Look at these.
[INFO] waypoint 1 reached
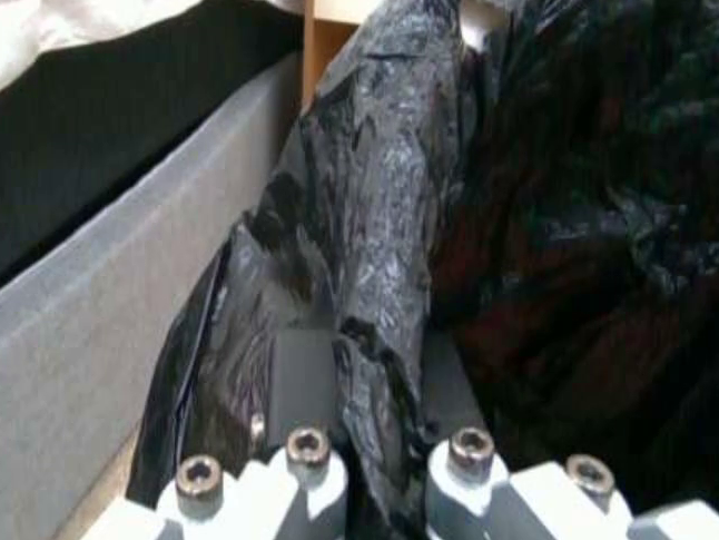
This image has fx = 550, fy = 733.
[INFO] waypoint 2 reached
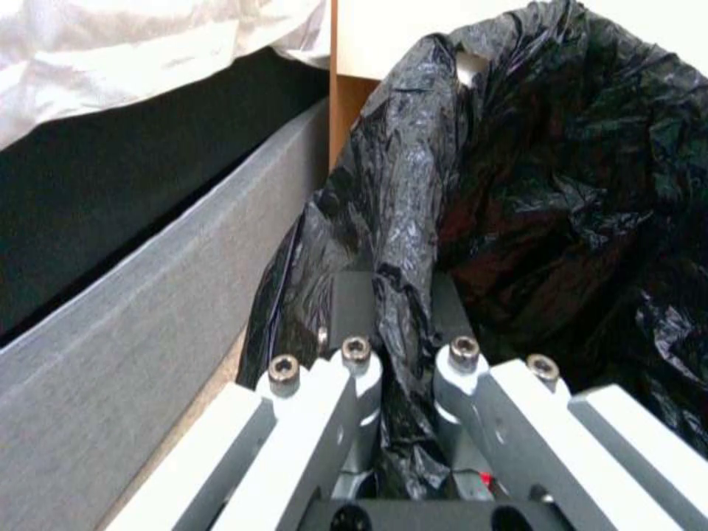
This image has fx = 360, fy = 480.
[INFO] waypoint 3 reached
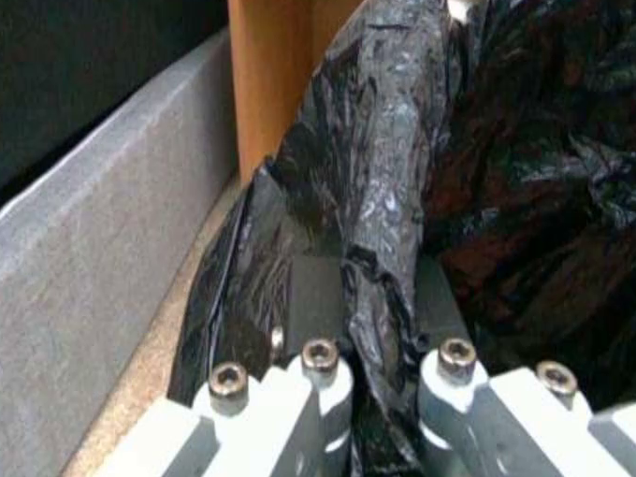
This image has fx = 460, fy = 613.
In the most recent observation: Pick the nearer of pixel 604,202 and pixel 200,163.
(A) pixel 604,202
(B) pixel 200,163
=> (A)
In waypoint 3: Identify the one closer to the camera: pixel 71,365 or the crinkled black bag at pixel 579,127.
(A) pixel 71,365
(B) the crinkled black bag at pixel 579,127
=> (B)
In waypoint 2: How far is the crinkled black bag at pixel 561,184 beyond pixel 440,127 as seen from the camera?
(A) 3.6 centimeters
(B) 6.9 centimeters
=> (B)
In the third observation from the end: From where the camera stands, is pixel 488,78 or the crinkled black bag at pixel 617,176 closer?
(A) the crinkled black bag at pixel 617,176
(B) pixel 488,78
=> (B)
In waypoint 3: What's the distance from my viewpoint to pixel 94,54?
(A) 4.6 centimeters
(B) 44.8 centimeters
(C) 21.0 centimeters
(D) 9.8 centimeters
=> (B)
